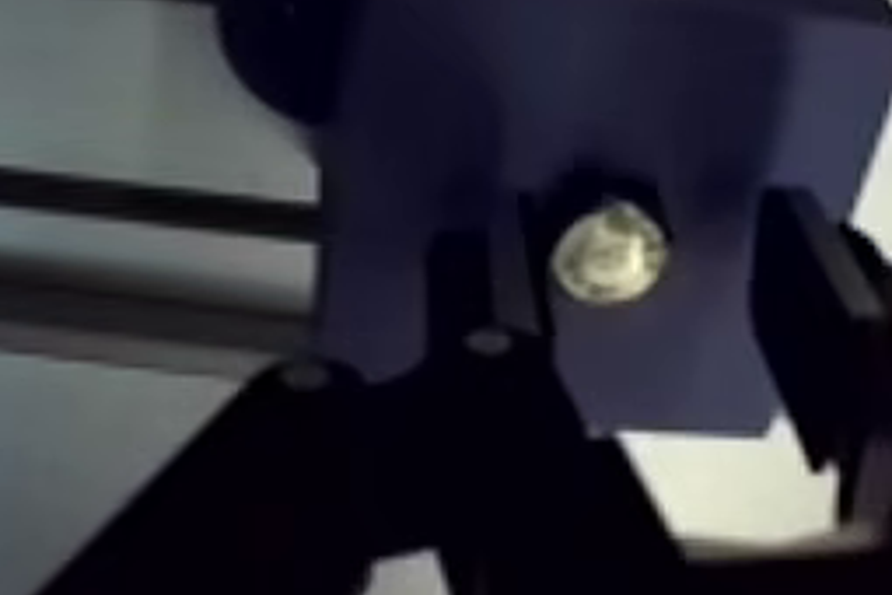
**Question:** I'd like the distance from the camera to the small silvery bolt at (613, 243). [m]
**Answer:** 0.18 m

